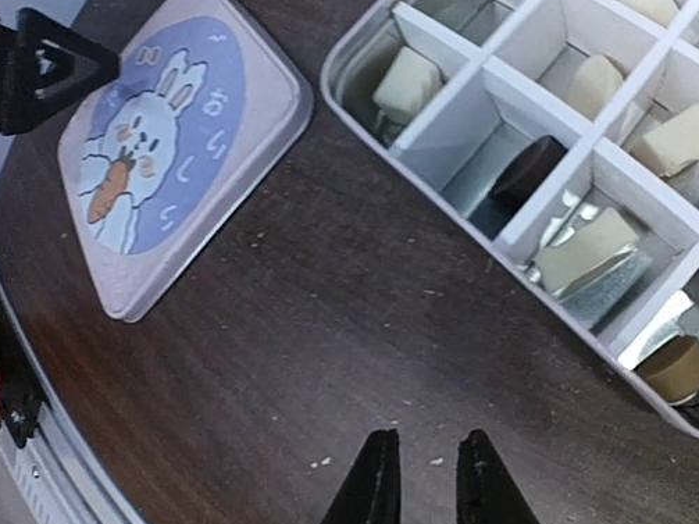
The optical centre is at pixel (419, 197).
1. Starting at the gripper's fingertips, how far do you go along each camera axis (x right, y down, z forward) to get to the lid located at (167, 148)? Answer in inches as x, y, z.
(-6.0, -3.3, 6.4)
